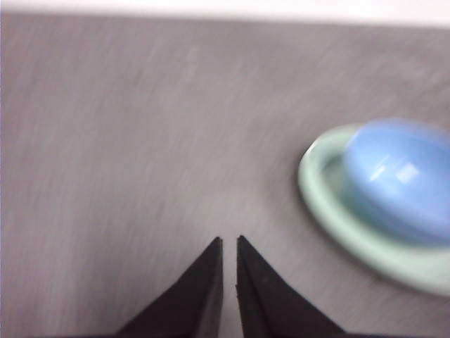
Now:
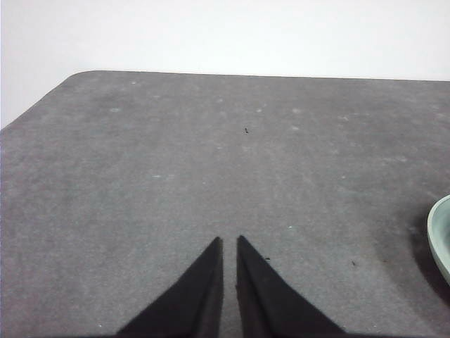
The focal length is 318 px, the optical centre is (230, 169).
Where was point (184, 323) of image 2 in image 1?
on the gripper
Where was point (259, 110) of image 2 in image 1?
[152, 49]
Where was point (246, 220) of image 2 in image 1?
[136, 175]
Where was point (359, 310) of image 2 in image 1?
hidden
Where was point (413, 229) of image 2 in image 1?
[293, 167]
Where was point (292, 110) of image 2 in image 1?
[189, 48]
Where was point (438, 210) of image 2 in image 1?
[312, 149]
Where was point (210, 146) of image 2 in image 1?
[96, 94]
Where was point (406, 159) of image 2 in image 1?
[294, 99]
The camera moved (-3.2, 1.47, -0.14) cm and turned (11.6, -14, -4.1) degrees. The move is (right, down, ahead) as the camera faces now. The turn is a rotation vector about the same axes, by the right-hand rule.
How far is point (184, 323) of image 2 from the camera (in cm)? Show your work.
Match in image 1: it moves with the camera, so can't triangulate
Depth ≈ 7.0 cm
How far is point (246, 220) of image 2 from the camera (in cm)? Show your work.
Match in image 1: (136, 175)
Lens distortion: small
With the camera's turn undone = (136, 175) rotated by (-11.6, 14, 4.1) degrees = (213, 235)
Shift in x = 213 − 246 = -33 px
Pixels from centre = 213 − 230 = -17 px
Depth = (focal length × move right − pixels from centre × move ahead) / shift = (318 × (-3.2) − (-17) × (-0.14)) / (-33) = (-1017.6 − 2.38) / (-33) = -1019.98 / (-33) = 30.9 cm
